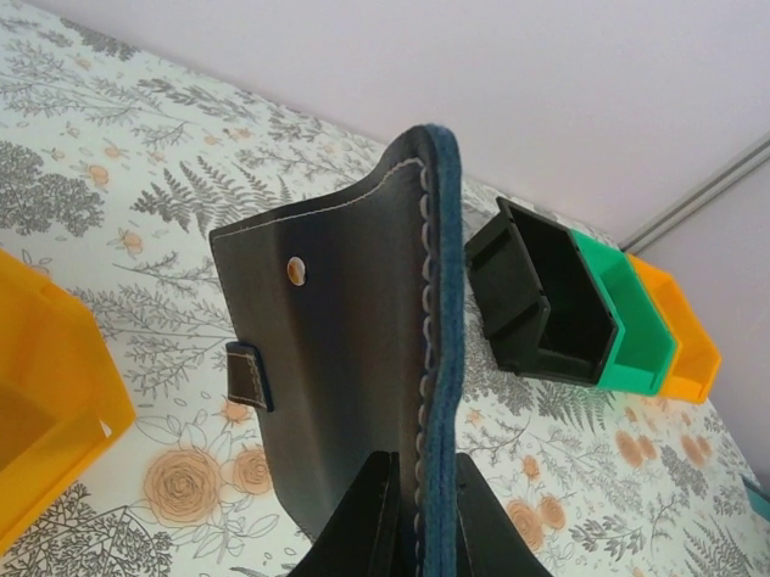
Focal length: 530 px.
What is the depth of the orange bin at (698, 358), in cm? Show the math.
Real size ≈ 18.4 cm
Edge pixels: (667, 272), (695, 402)
Apparent size = √((695 - 667)² + (402 - 272)²) = 133 px
Distance from the camera = focal length · real size / apparent size = 530 · 18.4 / 133 = 73.3 cm
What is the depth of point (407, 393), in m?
0.071
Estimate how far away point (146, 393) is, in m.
0.294
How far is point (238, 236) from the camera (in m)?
0.163
